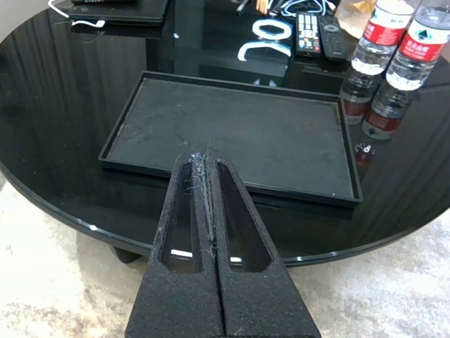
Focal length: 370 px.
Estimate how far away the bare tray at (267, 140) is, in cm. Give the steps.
Real span ≈ 36.7 cm
Edges: (118, 119), (351, 153)
Span in the image = √((351 − 118)² + (153 − 119)²) = 235 px
Depth = focal length × real span / span in the image = 370 × 36.7 / 235 = 57.8 cm
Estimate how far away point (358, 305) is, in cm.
85.8
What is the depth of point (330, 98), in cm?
64.3
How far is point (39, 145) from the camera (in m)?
0.555
